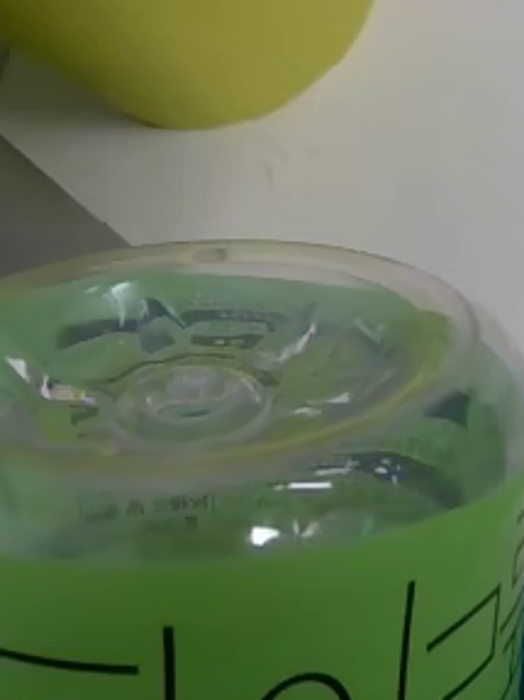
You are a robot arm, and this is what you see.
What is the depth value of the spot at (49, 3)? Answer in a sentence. That's 267 mm.
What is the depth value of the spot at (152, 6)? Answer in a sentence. That's 284 mm.
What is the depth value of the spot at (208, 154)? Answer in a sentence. That's 410 mm.
